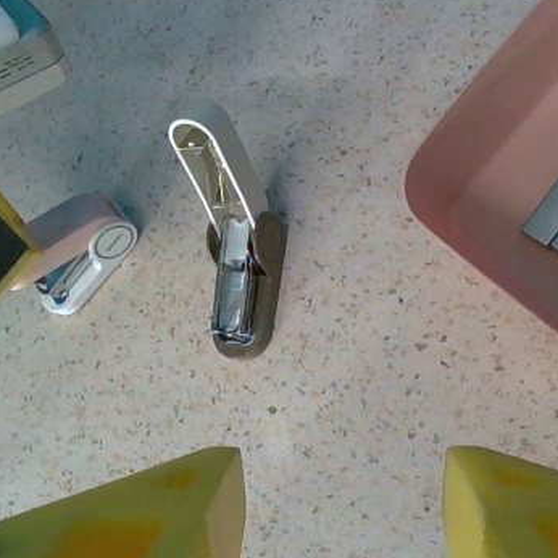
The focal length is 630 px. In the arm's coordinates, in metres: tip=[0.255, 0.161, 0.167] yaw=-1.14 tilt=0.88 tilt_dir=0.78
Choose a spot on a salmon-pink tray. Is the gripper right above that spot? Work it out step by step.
Salmon-pink tray: at (492, 239)
Spot straight below the gripper: (510, 474)
Gap right in the picture ≈ 0.002 m
Gap up in the picture ≈ 0.089 m
Picture right, in the arm's axes = (cos(yaw), sin(yaw)) = (cos(-1.14), sin(-1.14)) = (0.418, -0.909)
Picture up, in the arm's axes = (-sin(yaw), cos(yaw)) = (0.909, 0.418)
Move = gap right × picture right + gap up × picture up = 0.002 × (0.418, -0.909) + 0.089 × (0.909, 0.418) = (0.082, 0.035) m
Goal = tip + move = (0.255, 0.161) + (0.082, 0.035) = (0.337, 0.196) m
Length of the move = √(0.082² + 0.035²) = 0.089 m
Lined up (within 0.02 m)? 0.089 ≥ 0.02, so no
